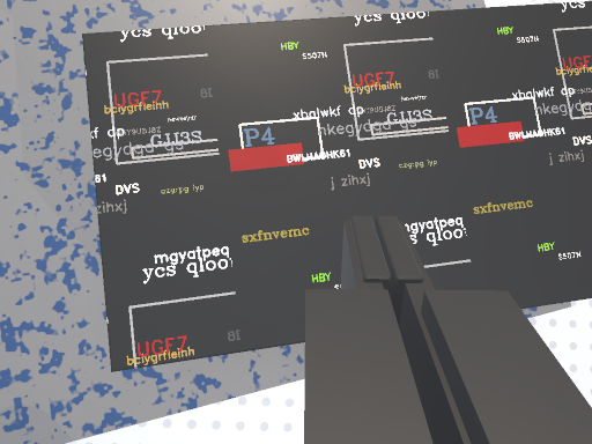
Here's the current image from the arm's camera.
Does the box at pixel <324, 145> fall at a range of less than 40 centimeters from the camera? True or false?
True

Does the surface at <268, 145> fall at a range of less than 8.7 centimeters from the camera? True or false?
False

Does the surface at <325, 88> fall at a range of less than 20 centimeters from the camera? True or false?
True

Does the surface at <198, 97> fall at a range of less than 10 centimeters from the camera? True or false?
False

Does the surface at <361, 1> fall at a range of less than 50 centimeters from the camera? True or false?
True

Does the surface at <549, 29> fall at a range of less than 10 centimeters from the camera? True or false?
False

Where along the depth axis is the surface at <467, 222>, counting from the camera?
I'd say 17.2 centimeters.

